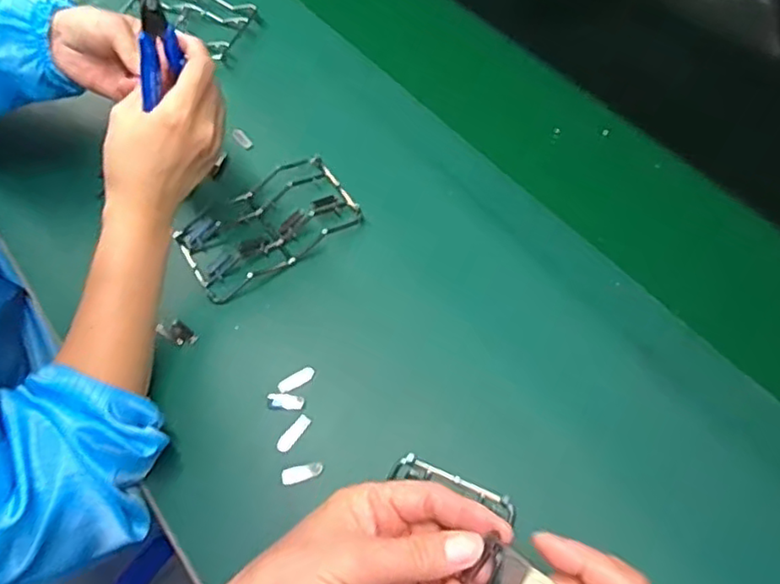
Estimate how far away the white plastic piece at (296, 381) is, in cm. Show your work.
Edges: (277, 390), (314, 370)
Real size ≈ 3.2 cm
Size in the image = sqrt((314 - 277)^2 + (390 - 370)^2) = 42 px
Focal length ≈ 630 px
Depth = focal length * real size / size in the image = 630 * 3.2 / 42 = 48.0 cm
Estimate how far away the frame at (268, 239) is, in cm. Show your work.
Edges: (192, 272), (343, 186)
Real size ≈ 15.2 cm
Size in the image = sqrt((343 - 192)^2 + (272 - 186)^2) = 174 px
Depth = focal length * real size / size in the image = 630 * 15.2 / 174 = 55.0 cm
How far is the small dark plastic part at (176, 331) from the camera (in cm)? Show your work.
Edges: (161, 322), (193, 344)
Real size ≈ 3.2 cm
Size in the image = sqrt((193 - 161)^2 + (344 - 322)^2) = 39 px
Depth = focal length * real size / size in the image = 630 * 3.2 / 39 = 51.7 cm
